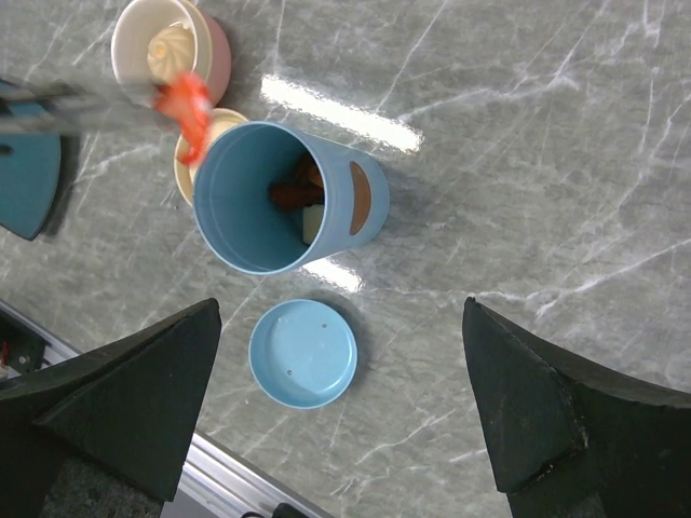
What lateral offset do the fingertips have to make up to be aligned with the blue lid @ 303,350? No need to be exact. Left by 5 cm.
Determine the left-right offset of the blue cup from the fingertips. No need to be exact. Left by 8 cm.
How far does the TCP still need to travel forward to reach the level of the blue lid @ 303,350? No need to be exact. 13 cm.
